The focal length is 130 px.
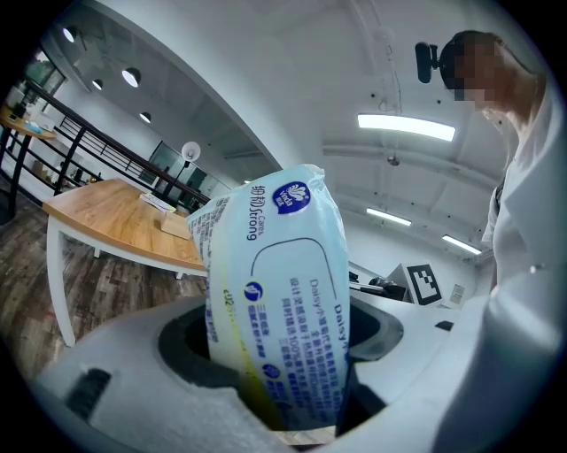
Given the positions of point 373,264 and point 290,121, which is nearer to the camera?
point 290,121

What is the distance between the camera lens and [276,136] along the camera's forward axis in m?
2.03

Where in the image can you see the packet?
[278,274]

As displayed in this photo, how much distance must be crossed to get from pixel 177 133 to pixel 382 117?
646.7 cm

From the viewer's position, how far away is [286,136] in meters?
2.18

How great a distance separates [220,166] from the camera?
5908mm

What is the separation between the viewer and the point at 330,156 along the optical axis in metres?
3.03

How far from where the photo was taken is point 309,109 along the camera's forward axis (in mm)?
2200

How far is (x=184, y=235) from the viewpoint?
0.63 metres

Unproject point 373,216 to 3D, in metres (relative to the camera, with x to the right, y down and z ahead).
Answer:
(2.903, -0.294, 3.826)

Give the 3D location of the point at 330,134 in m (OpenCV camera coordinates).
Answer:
(1.077, -2.069, 2.581)

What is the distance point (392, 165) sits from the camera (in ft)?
5.37

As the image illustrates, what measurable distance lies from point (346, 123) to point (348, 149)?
0.65 meters

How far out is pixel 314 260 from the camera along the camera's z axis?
6.4cm

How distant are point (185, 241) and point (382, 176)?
3784 millimetres

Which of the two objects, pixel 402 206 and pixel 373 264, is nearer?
pixel 402 206

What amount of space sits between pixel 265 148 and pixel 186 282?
2228 mm

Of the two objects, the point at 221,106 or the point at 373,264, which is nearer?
the point at 221,106
